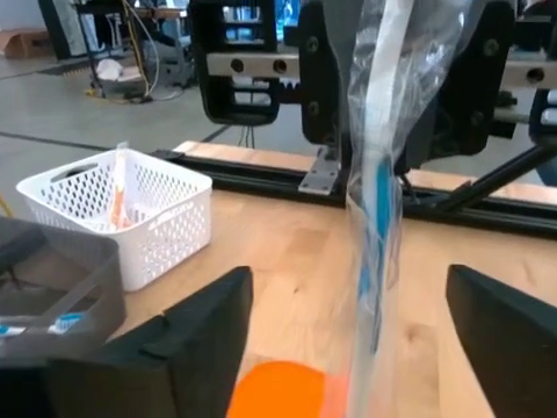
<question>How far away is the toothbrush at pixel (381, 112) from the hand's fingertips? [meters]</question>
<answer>0.048 m</answer>
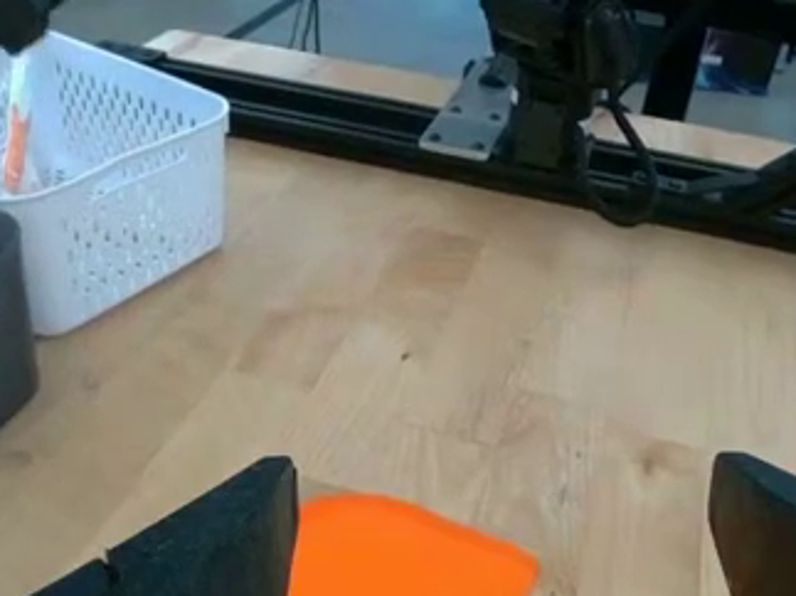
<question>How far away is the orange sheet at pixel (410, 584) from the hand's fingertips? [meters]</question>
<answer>0.207 m</answer>
